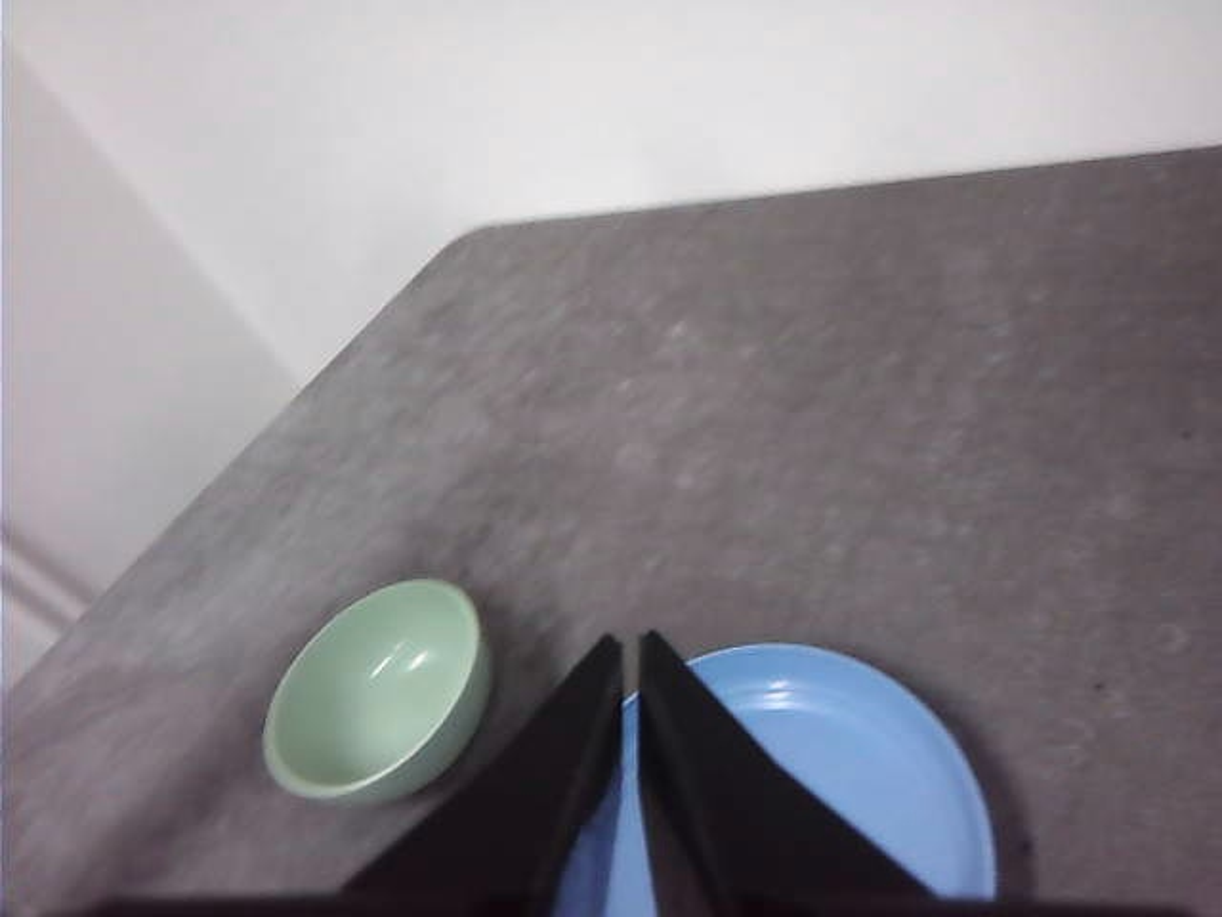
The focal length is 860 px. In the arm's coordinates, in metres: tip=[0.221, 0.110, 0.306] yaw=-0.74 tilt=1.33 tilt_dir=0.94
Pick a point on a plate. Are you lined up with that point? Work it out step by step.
Plate: pixel (842, 765)
Where the gripper would land, going straight down: below the picture
Error right in the picture ≈ -0.016 m
Error up in the picture ≈ 0.155 m
Picture right, in the arm's axes = (cos(yaw), sin(yaw)) = (cos(-0.74), sin(-0.74)) = (0.738, -0.674)
Picture up, in the arm's axes = (-sin(yaw), cos(yaw)) = (0.674, 0.738)
Move = error right × picture right + error up × picture up = -0.016 × (0.738, -0.674) + 0.155 × (0.674, 0.738) = (0.093, 0.125) m
New position = tip + move = (0.221, 0.110) + (0.093, 0.125) = (0.314, 0.235) m
Distance to move = √(0.093² + 0.125²) = 0.156 m
Lined up (within 0.02 m)? 0.156 ≥ 0.02, so no
